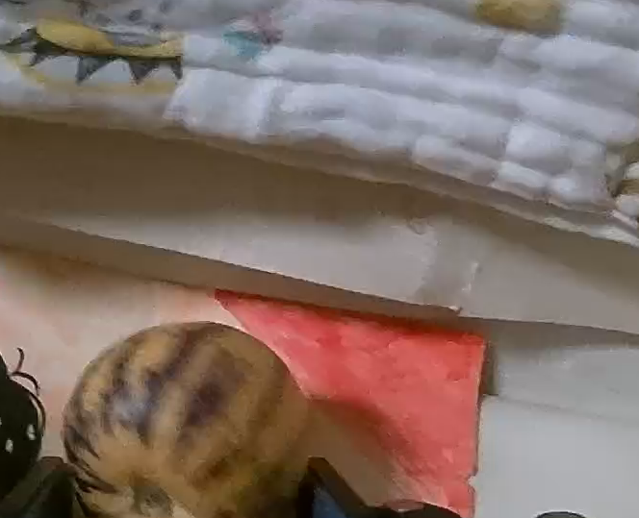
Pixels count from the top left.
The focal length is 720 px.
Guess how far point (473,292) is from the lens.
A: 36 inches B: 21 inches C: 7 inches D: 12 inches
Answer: C
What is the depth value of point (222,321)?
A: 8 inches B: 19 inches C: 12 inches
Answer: A
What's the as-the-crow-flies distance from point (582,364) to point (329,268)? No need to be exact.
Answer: 3 inches
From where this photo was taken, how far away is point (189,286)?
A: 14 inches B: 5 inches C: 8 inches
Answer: C
